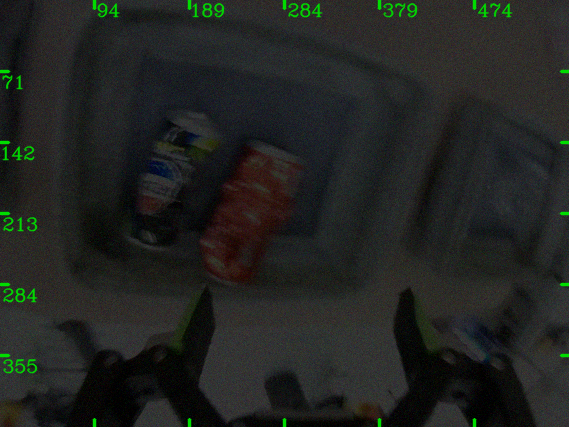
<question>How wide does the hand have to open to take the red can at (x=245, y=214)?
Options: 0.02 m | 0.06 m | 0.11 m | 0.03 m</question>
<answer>0.06 m</answer>
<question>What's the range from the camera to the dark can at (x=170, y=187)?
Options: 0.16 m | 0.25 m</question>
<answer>0.25 m</answer>
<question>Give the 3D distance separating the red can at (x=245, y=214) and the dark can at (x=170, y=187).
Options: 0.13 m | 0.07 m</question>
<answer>0.07 m</answer>
